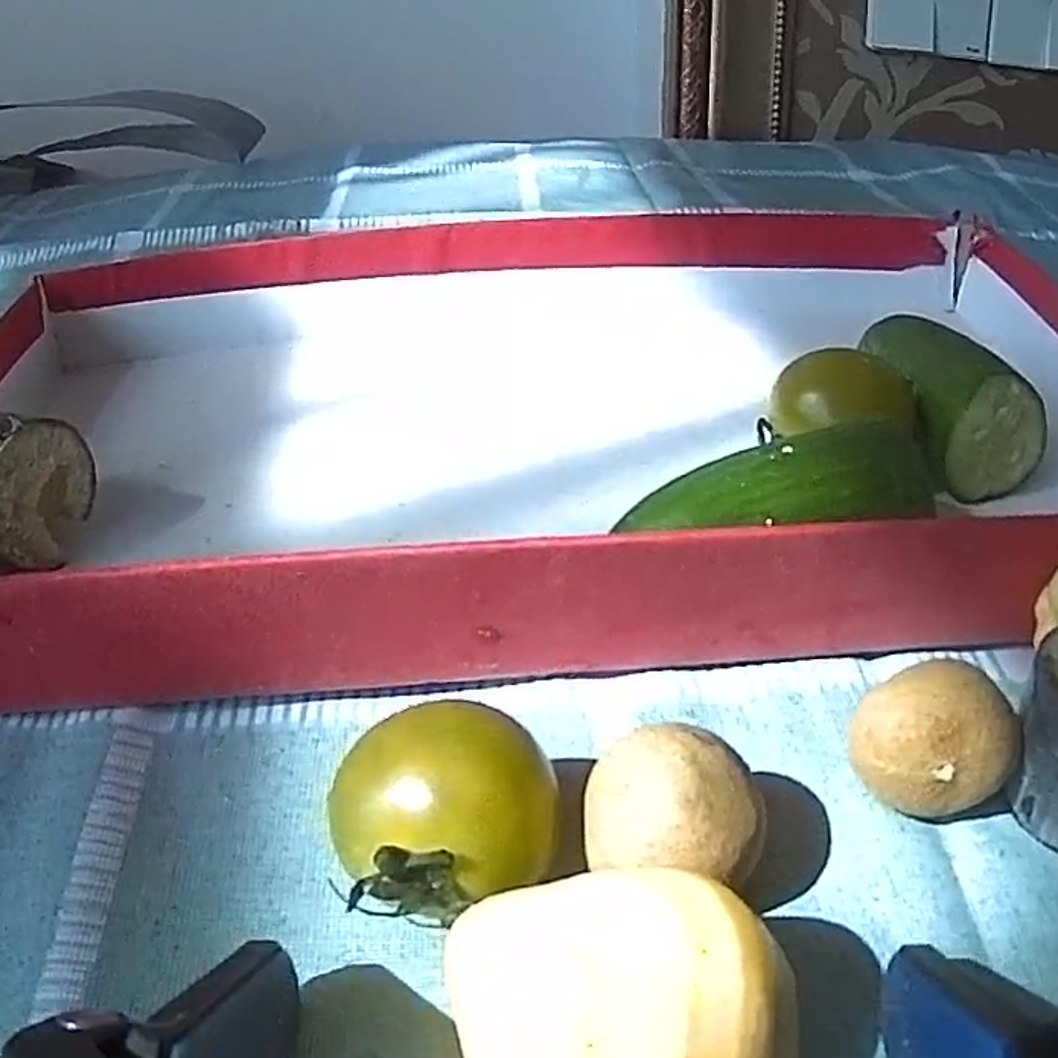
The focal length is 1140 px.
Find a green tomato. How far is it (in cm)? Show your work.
Position in the image: (446, 801)
Opposite edges: (331, 843), (554, 775)
Size in pixels = √((554 - 331)² + (843 - 775)²) = 233 px
Physical size ≈ 3.4 cm
Distance from the camera = focal length × physical size / size in pixels = 1140 × 3.4 / 233 = 16.6 cm
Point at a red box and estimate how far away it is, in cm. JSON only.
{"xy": [303, 417], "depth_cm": 29.8}
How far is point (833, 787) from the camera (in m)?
0.198
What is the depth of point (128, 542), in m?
0.251
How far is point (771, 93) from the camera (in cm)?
65.3
